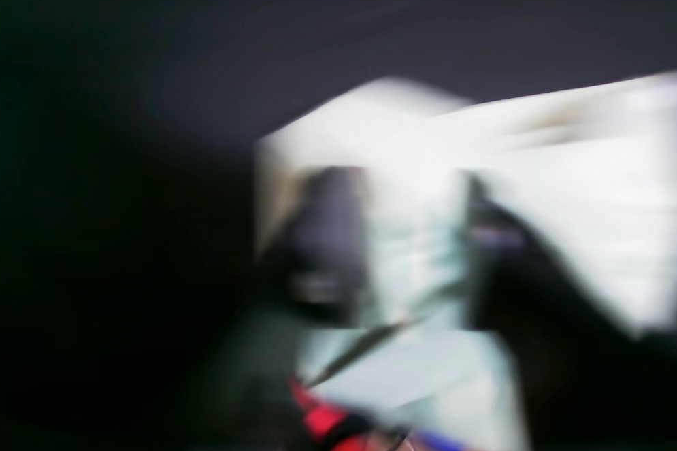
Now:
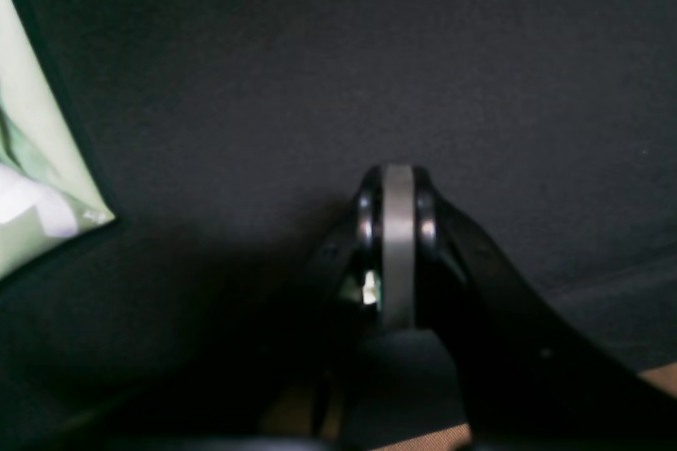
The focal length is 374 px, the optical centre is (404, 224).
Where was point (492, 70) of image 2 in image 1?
out of view
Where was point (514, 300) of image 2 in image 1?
on the gripper
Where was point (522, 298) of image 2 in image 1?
on the gripper
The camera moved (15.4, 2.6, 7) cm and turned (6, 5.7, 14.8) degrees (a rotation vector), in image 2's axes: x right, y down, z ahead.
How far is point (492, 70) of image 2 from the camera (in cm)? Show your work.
In image 1: out of view, so can't triangulate
Estimated depth ≈ 16.8 cm
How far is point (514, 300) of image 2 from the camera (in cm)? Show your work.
In image 1: it moves with the camera, so can't triangulate
Estimated depth ≈ 6.9 cm
